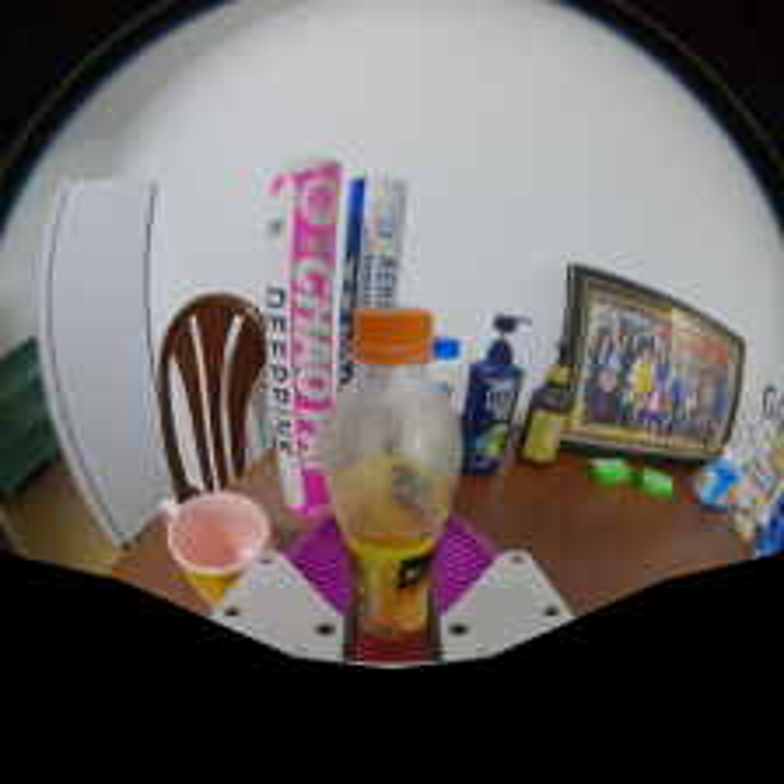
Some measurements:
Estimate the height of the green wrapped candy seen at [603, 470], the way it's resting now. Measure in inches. 1.0 in
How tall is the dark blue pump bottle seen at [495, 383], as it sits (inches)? 7.8 in
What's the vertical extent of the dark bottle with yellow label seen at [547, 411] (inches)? 6.5 in
